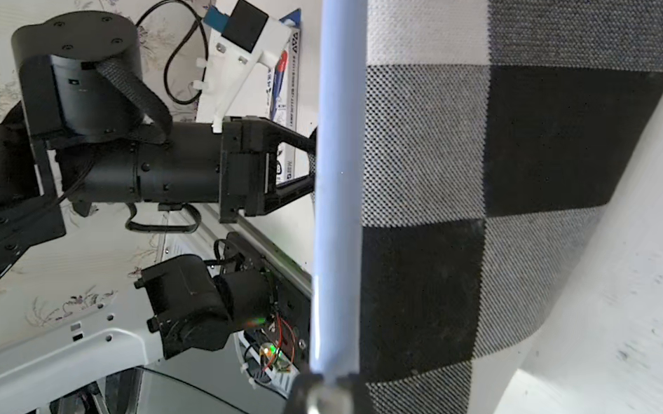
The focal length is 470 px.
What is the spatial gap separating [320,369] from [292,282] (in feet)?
1.533

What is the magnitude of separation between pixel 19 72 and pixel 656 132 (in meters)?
0.367

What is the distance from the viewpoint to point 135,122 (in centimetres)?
29.4

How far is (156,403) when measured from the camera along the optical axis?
0.856 m

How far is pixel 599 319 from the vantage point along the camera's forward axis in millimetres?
324

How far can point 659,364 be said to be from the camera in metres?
0.304

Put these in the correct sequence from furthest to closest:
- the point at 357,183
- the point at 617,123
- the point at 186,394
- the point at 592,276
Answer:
the point at 186,394
the point at 592,276
the point at 617,123
the point at 357,183

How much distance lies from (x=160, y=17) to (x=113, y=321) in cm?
43.4

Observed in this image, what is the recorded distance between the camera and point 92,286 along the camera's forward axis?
79.1 cm

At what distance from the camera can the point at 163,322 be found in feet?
1.550

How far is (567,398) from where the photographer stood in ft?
1.134

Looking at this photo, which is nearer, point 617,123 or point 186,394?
point 617,123

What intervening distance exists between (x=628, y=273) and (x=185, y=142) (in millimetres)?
297

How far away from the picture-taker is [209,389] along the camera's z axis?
0.713 metres

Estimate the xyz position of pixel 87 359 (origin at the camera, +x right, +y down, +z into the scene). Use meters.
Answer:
(-0.221, 0.124, 0.442)

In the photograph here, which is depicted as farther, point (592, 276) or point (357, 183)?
point (592, 276)

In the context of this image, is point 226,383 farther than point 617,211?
Yes

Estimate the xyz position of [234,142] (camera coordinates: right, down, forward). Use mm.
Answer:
(-65, -41, 310)

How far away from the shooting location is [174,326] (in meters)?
0.477

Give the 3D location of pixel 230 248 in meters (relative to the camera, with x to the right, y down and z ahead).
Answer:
(-0.136, 0.047, 0.643)

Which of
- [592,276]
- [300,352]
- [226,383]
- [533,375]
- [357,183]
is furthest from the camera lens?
[226,383]

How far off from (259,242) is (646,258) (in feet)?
1.373
